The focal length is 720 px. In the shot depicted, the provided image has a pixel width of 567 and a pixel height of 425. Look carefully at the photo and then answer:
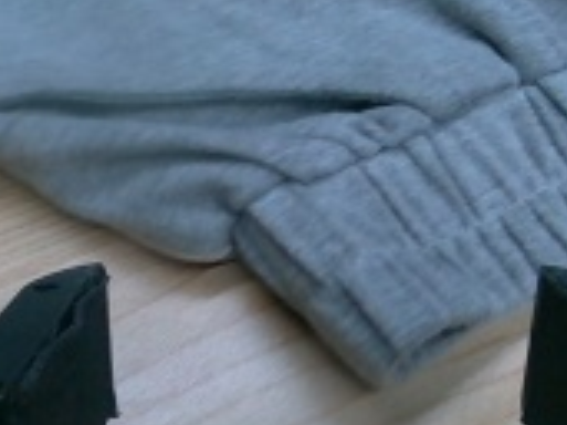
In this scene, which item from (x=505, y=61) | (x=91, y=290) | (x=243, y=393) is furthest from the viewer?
(x=505, y=61)

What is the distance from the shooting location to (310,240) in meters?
0.138

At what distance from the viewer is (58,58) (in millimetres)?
160

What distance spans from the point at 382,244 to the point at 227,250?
3.1 centimetres

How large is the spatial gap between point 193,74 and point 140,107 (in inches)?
0.61

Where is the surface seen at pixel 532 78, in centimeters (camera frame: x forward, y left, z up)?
(17.1, -5.7, 3.0)

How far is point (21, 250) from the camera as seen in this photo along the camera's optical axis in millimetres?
143

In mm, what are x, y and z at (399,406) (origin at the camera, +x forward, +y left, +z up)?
(133, -22, -36)

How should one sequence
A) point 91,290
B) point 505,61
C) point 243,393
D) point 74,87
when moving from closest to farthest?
point 91,290 < point 243,393 < point 74,87 < point 505,61

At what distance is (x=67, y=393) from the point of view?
0.080m

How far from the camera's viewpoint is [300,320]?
0.141m

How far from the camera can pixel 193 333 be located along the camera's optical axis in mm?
137

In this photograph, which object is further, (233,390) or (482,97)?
(482,97)

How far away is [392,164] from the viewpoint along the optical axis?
0.154 m

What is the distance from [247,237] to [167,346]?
2.6 centimetres

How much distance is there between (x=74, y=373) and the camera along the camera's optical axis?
0.082m

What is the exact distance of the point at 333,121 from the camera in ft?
0.523

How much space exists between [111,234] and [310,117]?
0.050 meters

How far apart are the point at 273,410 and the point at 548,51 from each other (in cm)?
10.7

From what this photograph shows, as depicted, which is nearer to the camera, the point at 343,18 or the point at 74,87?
the point at 74,87

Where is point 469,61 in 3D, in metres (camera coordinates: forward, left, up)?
(0.169, -0.042, 0.034)

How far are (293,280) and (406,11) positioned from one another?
7.8cm

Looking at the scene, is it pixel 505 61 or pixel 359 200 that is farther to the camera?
pixel 505 61
